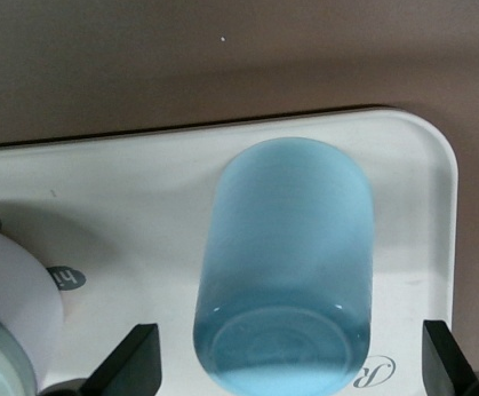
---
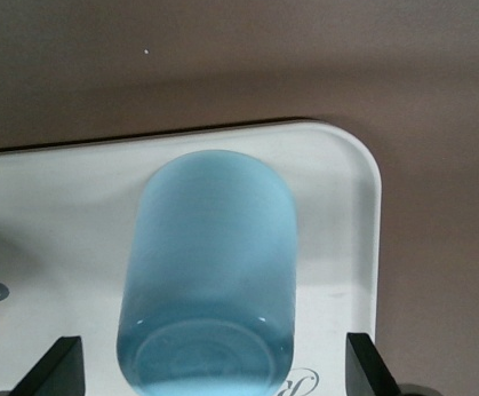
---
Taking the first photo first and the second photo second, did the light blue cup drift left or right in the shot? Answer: left
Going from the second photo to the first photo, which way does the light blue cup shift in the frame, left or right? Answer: right
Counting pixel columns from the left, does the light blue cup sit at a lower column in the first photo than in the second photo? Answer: no
